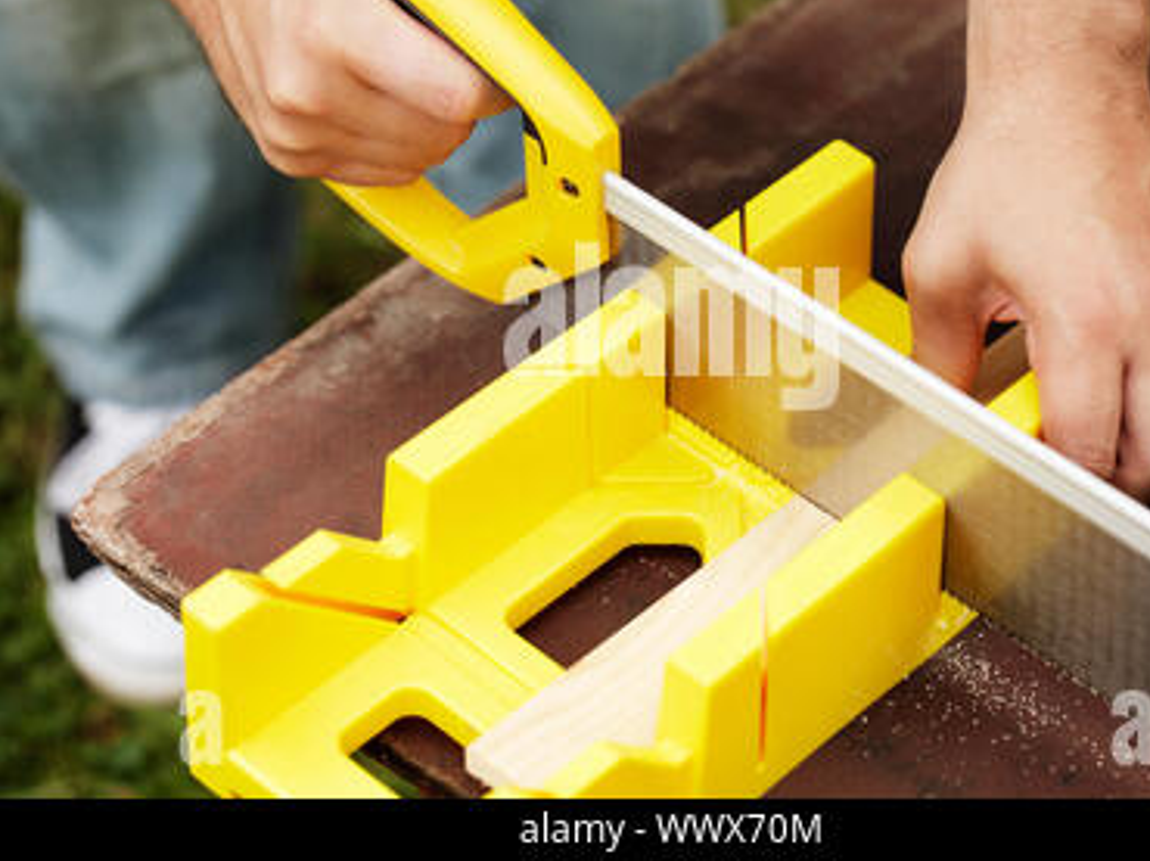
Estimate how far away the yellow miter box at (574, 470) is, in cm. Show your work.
Opposite edges: (209, 787), (902, 303)
Actual span ≈ 27.1 cm
Span in pixels = √((902 − 209)² + (787 − 303)²) = 845 px
Focal length ≈ 3710 px
Depth = focal length × actual span ÷ span in pixels = 3710 × 27.1 ÷ 845 = 119.0 cm
